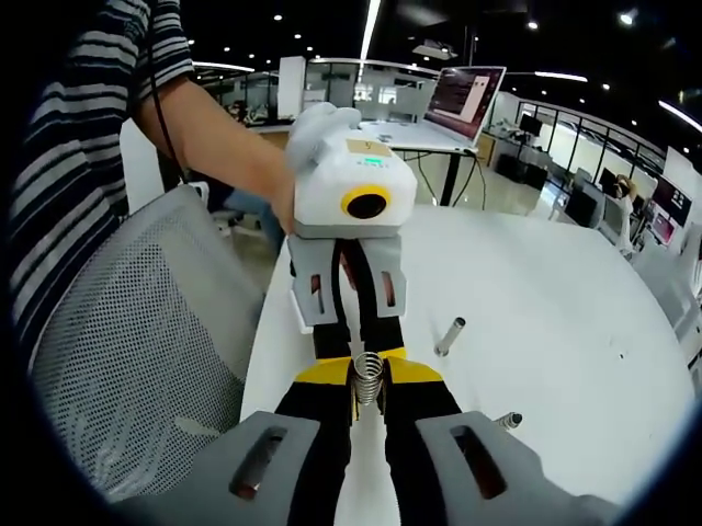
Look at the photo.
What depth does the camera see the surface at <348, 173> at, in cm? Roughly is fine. 11 cm
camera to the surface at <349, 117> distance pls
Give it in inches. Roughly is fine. 5 in
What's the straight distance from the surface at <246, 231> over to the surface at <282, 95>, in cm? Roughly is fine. 423 cm
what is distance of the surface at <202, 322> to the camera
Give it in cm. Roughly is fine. 18 cm
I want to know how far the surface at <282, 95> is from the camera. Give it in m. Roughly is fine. 3.94 m
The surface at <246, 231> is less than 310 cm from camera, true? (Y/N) Y
